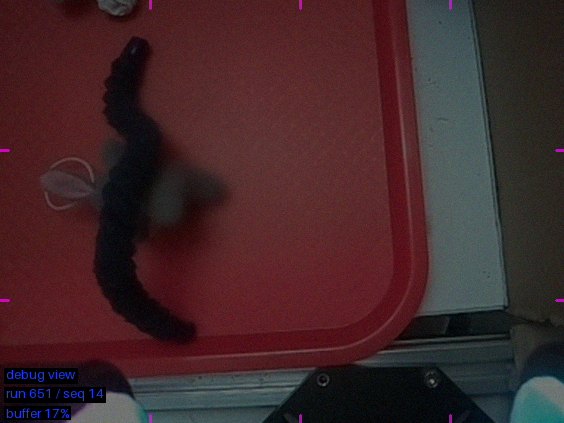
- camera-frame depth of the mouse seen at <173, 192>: 9.9 inches
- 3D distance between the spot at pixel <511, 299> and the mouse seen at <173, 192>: 8.1 inches
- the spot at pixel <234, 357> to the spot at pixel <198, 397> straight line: 1.4 inches
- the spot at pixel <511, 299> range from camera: 11.2 inches
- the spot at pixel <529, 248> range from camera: 10.2 inches
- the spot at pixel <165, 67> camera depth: 12.3 inches
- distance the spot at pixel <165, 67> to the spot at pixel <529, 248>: 9.6 inches
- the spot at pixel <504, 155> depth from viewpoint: 11.1 inches
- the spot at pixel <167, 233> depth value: 11.9 inches
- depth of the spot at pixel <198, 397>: 11.4 inches
